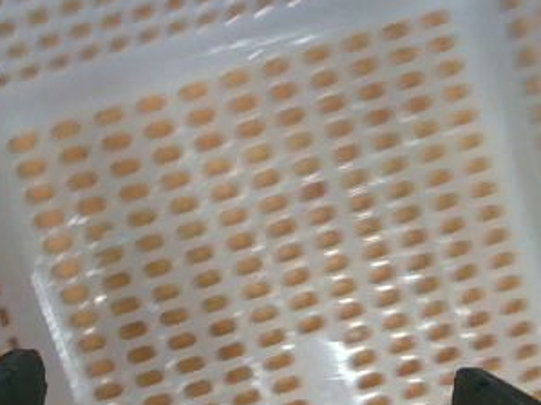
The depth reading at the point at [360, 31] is 27 centimetres.
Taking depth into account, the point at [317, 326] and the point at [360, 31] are 11 centimetres apart.
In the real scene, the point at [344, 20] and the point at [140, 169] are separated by 9 centimetres, point to point.
